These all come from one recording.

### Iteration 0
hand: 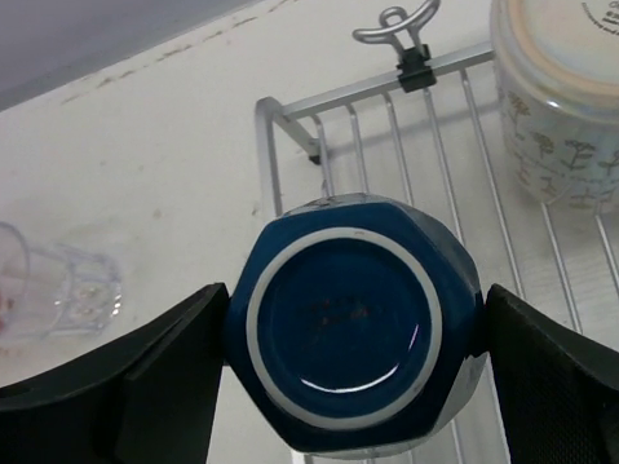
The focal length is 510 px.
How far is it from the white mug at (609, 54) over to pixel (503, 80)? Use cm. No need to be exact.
3 centimeters
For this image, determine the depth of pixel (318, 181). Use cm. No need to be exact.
37 centimeters
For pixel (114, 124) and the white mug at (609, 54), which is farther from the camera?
pixel (114, 124)
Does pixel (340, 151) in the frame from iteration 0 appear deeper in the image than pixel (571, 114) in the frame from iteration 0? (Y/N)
Y

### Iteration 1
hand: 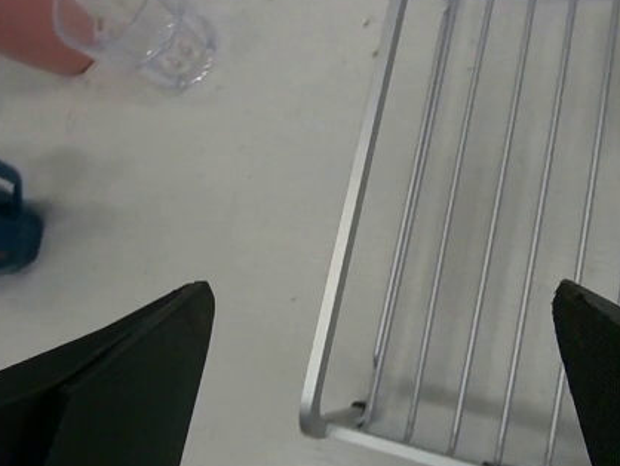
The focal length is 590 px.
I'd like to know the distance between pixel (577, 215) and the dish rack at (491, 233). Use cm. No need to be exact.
5 centimeters
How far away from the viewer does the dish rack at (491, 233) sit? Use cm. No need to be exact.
35 centimeters

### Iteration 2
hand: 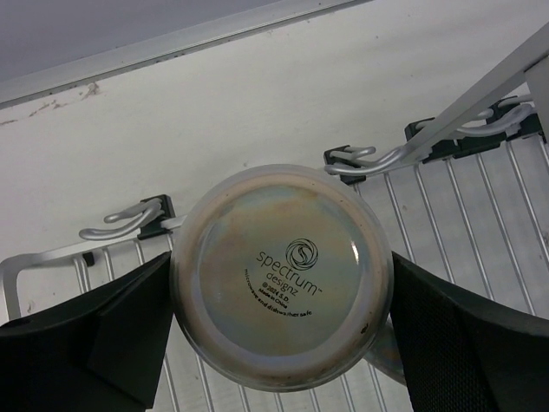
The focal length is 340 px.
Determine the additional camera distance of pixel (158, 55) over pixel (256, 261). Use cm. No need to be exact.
19 centimeters
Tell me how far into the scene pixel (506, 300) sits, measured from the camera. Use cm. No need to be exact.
28 centimeters
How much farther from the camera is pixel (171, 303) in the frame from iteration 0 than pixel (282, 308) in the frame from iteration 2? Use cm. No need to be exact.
27 centimeters

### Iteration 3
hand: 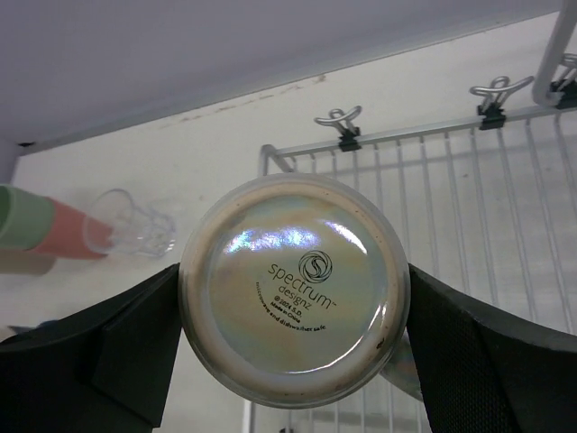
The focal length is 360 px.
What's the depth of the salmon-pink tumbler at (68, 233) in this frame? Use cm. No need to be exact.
47 centimeters
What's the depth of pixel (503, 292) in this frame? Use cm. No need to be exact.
33 centimeters
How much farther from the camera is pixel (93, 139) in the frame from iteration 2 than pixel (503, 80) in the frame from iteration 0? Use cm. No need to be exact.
13 centimeters
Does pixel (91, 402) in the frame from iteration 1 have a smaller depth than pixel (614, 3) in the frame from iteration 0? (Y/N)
Y

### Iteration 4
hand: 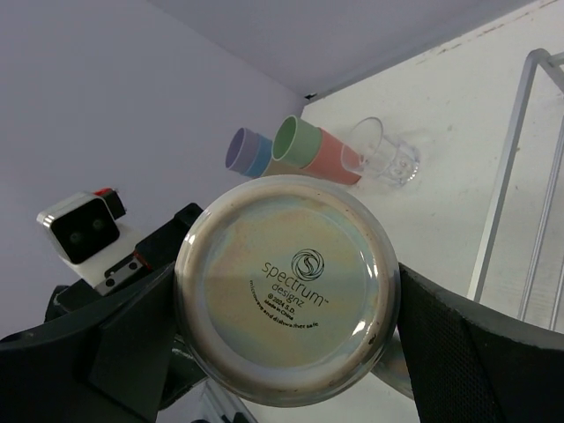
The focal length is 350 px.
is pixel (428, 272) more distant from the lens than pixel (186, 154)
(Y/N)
N
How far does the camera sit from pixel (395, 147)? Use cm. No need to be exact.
48 centimeters
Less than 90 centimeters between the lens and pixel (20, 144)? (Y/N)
Y
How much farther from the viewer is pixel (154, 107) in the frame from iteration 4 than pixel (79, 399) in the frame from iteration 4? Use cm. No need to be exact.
70 centimeters
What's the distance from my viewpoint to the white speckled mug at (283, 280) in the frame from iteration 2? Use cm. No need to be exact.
13 centimeters
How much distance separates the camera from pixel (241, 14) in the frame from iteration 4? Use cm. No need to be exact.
70 centimeters
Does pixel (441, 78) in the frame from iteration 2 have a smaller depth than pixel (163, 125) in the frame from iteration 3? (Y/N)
Y
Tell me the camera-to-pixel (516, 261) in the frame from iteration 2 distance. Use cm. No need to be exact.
28 centimeters
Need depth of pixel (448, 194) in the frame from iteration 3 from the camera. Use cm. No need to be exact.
38 centimeters
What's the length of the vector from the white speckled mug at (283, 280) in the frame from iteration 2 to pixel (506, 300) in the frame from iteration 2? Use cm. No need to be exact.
25 centimeters
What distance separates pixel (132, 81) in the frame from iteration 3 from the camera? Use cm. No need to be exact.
57 centimeters
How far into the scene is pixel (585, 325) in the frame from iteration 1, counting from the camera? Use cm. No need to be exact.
12 centimeters
